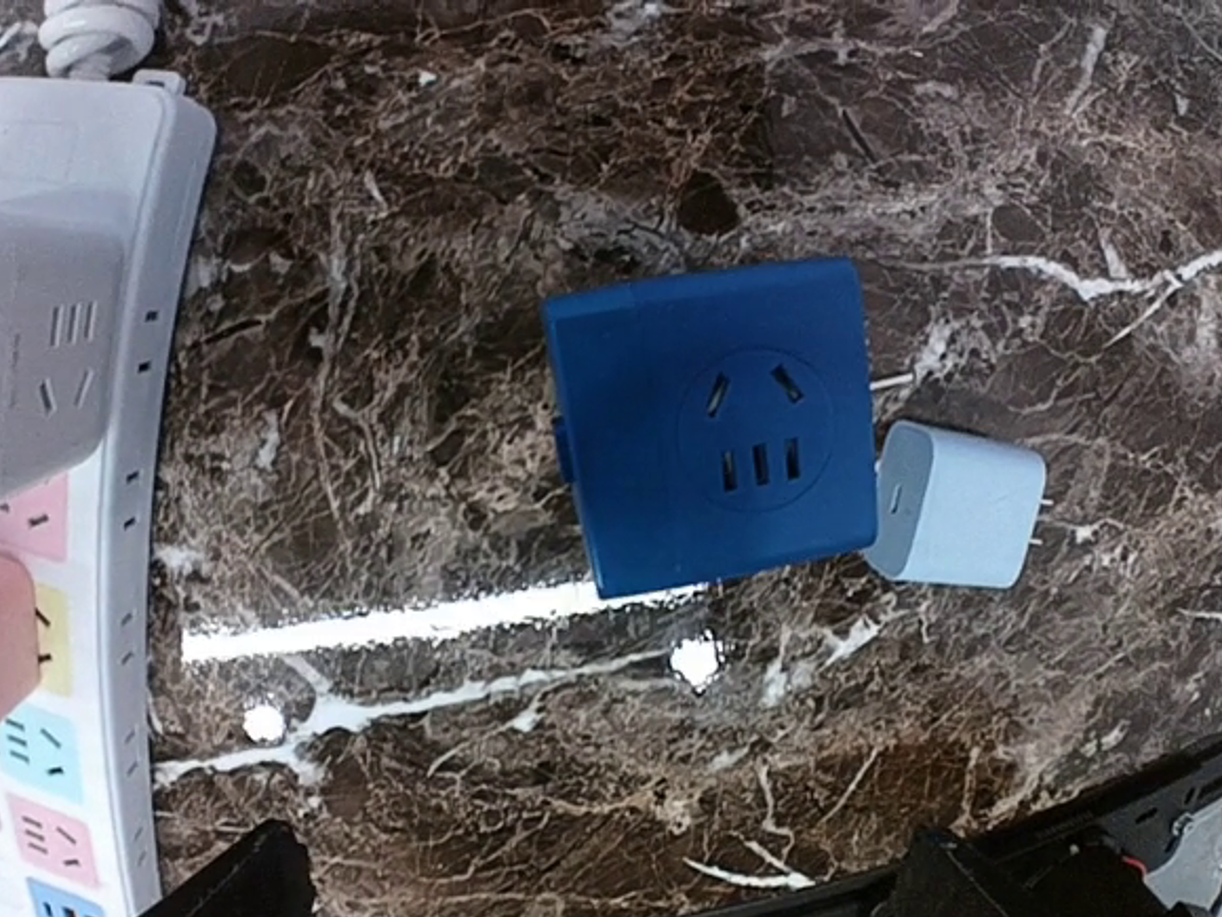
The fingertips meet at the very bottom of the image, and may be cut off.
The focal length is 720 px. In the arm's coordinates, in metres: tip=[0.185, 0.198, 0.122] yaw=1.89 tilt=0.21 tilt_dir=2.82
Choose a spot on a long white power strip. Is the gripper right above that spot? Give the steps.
Long white power strip: pixel (68, 157)
Going straight down, the gripper lands at: (556, 587)
Offset right in the image ≈ -0.114 m
Offset up in the image ≈ 0.122 m
Image right, in the arm's axes = (cos(yaw), sin(yaw)) = (cos(1.89), sin(1.89)) = (-0.314, 0.949)
Image up, in the arm's axes = (-sin(yaw), cos(yaw)) = (-0.949, -0.314)
Move = offset right · image right + offset up · image up = -0.114 · (-0.314, 0.949) + 0.122 · (-0.949, -0.314) = (-0.080, -0.146) m
Goal = tip + move = (0.185, 0.198) + (-0.080, -0.146) = (0.105, 0.052) m
Length of the move = √((-0.080)² + (-0.146)²) = 0.166 m
Lined up (within 0.02 m)? 0.166 ≥ 0.02, so no
